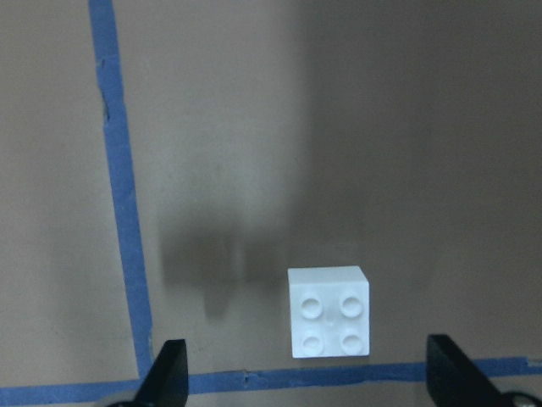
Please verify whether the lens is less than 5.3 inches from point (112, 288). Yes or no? no
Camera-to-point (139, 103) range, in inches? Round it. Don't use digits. six inches
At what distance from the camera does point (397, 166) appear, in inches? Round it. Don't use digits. seven inches
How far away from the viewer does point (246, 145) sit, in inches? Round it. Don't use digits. seven inches
